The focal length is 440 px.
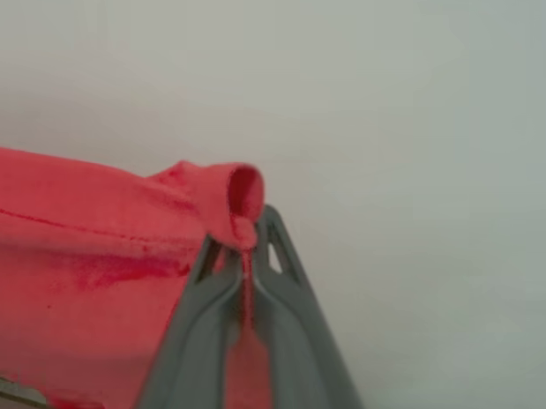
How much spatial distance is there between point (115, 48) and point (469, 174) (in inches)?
8.36

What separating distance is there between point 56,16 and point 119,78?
46 millimetres

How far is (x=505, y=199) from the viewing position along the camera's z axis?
0.854 ft

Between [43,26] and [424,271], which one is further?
[424,271]

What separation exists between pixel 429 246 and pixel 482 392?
177 mm

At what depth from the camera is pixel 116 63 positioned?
0.769 ft

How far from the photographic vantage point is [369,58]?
22.0 centimetres

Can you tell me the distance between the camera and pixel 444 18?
8.09 inches

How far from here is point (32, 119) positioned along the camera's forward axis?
10.33 inches

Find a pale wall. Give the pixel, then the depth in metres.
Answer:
[473,58], 0.215 metres

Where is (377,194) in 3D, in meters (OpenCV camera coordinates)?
(0.063, -0.007, 0.268)

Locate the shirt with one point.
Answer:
[234,195]

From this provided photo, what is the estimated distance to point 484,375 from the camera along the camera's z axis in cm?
36.4

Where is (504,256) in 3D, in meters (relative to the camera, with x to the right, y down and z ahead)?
(0.147, 0.033, 0.285)

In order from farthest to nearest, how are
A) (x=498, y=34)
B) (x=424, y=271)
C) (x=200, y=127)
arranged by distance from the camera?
(x=424, y=271) → (x=200, y=127) → (x=498, y=34)

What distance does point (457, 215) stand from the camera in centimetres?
27.1

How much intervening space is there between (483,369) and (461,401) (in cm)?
5.1

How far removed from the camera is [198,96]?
242mm

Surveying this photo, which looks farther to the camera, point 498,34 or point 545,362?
point 545,362
